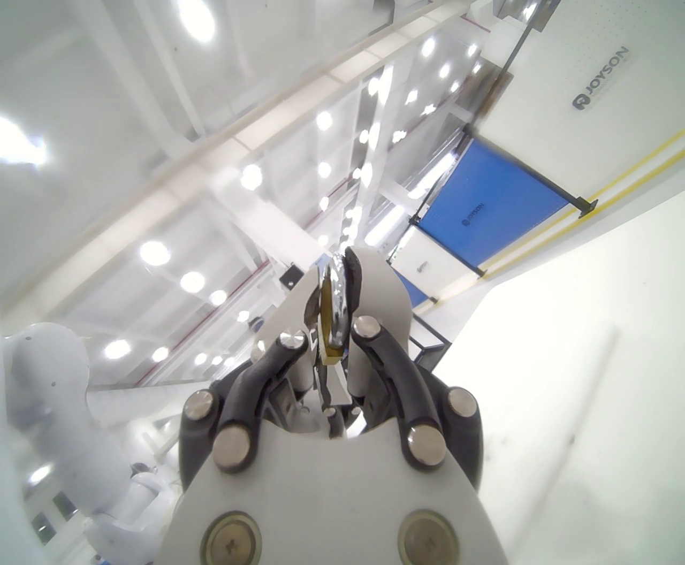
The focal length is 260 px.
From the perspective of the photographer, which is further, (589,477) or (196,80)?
(196,80)

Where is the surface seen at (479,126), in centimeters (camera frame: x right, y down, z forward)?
(112.0, -113.3, 200.3)

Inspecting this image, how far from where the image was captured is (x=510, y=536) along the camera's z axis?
0.629ft

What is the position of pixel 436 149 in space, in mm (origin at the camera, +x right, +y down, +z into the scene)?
(2642, -3240, 6893)

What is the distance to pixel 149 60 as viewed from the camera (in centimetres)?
250.1

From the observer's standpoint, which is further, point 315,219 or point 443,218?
point 315,219

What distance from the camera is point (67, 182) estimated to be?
102.46 inches

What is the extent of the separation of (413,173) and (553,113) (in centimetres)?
557.1

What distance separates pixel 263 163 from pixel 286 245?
1398mm

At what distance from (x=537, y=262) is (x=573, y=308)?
219.8 centimetres

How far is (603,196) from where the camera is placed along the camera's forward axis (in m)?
1.75

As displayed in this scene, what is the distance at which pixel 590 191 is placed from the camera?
1.80 m

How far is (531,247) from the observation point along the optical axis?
2.38 metres

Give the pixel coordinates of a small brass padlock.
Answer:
(333, 310)

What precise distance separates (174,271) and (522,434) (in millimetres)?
5018

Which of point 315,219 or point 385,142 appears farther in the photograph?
point 315,219

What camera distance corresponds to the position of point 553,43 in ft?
4.46

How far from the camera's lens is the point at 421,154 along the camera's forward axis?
264.31 inches
